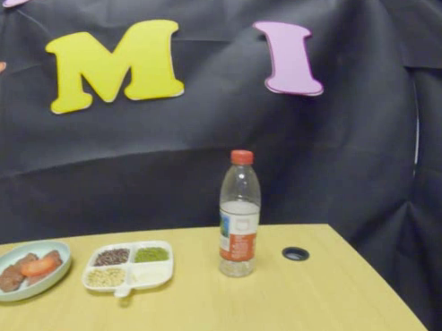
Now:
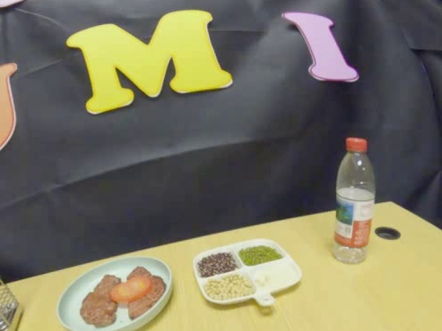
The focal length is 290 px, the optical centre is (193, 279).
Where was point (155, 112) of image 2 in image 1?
[109, 115]
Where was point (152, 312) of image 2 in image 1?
[38, 287]
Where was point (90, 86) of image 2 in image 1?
[57, 88]
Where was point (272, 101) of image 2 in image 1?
[221, 112]
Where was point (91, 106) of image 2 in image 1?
[55, 107]
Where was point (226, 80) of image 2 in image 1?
[178, 89]
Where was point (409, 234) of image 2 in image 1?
[318, 259]
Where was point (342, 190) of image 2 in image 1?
[227, 203]
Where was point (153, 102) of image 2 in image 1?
[108, 106]
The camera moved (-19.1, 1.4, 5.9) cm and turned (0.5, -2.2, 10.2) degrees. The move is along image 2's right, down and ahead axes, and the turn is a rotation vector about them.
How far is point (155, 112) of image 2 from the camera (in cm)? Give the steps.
Same point in image 1: (109, 115)
Lens distortion: too large to triangulate
Depth by eye ≈ 57.1 cm
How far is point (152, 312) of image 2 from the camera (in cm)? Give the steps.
Same point in image 1: (38, 287)
Lens distortion: too large to triangulate
Depth by eye ≈ 40.4 cm
